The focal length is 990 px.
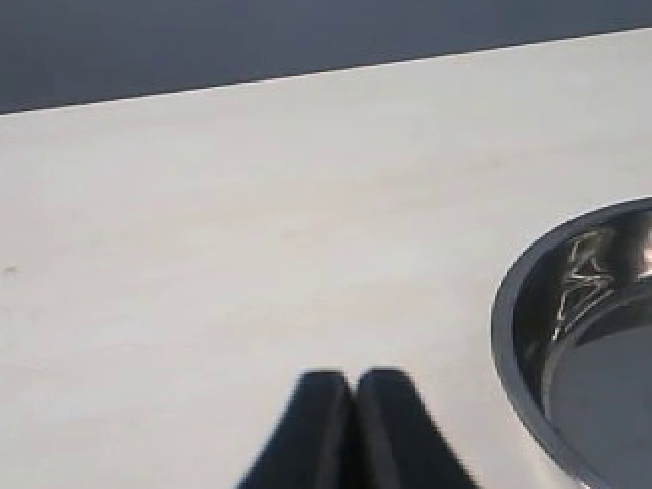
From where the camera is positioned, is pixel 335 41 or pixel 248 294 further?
pixel 335 41

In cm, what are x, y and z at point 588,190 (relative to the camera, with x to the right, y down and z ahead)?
(14.7, -3.1, 55.3)

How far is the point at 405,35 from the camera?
104.7 centimetres

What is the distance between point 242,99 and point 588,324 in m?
0.32

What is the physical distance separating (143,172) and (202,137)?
0.170ft

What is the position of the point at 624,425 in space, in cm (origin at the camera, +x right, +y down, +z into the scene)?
(11.9, 7.2, 40.1)

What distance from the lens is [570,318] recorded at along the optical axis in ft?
1.47

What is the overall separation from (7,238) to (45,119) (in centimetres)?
15.0

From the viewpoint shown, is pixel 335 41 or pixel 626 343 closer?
pixel 626 343

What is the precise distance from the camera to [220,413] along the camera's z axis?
415mm

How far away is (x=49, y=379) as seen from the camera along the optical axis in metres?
0.44

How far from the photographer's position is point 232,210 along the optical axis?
553 millimetres

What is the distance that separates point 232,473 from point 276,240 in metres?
0.17

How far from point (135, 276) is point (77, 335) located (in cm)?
4.9

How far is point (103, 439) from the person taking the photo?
15.94 inches

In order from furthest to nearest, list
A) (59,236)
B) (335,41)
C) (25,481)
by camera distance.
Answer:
1. (335,41)
2. (59,236)
3. (25,481)

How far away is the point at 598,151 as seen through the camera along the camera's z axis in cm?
59.2

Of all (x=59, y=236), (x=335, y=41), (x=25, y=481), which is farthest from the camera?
(x=335, y=41)

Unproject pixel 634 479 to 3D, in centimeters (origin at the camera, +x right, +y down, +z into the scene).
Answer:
(11.5, 8.7, 37.7)

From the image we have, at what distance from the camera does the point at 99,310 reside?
1.573 ft

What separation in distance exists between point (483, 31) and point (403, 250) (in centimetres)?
62.2

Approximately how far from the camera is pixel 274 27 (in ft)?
3.29
